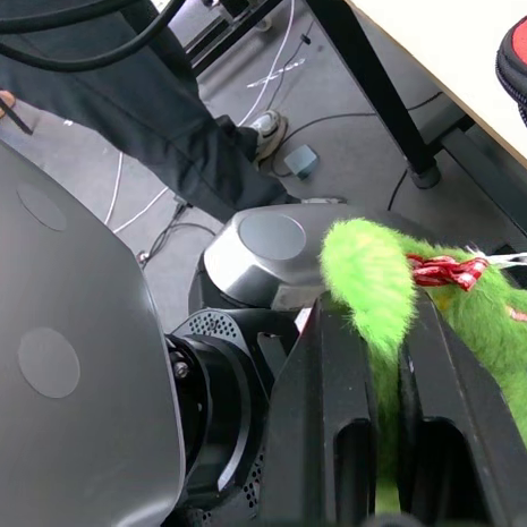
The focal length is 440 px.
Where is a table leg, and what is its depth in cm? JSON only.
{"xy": [388, 107], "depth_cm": 81.0}
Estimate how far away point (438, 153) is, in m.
1.036
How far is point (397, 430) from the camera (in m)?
0.070
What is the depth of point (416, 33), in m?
0.270
